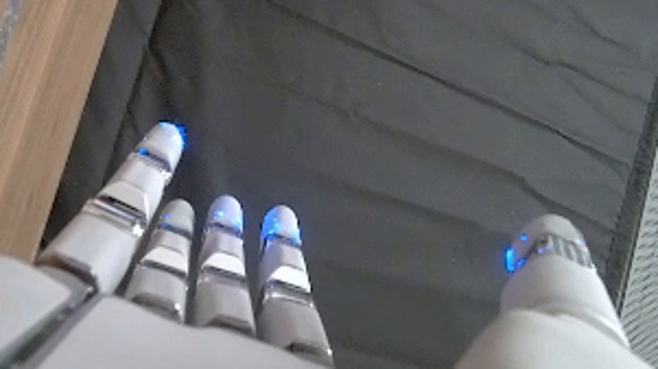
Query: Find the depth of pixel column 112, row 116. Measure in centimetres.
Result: Looks like 58.2 cm.
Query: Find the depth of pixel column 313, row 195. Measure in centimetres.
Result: Looks like 65.7 cm.
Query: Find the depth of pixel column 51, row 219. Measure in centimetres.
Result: Looks like 55.0 cm.
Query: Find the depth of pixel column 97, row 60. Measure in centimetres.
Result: Looks like 55.9 cm.
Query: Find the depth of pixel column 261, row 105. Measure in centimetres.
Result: Looks like 64.1 cm.
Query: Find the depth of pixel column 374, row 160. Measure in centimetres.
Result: Looks like 68.8 cm.
